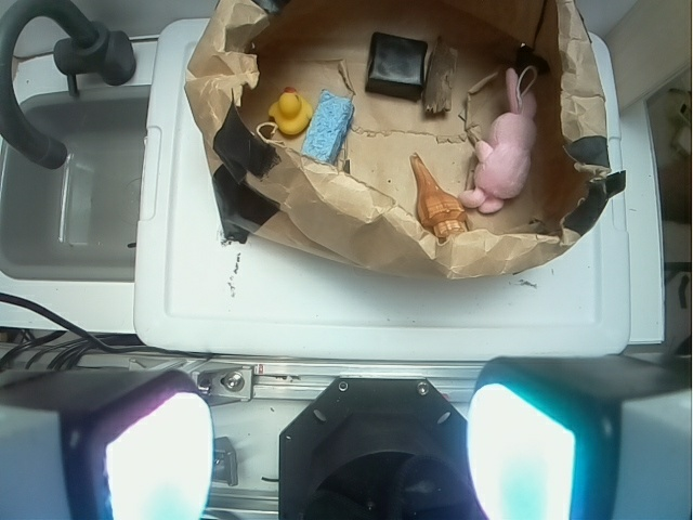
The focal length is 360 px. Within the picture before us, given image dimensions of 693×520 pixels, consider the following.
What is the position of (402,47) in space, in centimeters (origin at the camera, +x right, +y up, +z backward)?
(6.2, 18.5, -29.4)

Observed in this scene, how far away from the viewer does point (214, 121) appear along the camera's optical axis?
0.202m

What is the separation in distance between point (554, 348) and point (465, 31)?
0.918 feet

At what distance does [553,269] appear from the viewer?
305 millimetres

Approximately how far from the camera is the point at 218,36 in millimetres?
205

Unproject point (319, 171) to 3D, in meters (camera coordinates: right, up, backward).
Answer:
(-0.005, 0.052, -0.197)

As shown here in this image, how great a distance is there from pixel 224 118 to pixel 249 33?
6.4 centimetres

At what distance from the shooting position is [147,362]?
32.0 centimetres

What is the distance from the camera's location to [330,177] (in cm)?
19.6

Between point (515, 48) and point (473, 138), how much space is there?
82 mm

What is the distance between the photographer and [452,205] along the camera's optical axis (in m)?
0.274

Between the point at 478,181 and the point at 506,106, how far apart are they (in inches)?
2.98

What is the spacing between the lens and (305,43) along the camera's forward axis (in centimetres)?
30.6

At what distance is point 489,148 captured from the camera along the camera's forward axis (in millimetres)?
279
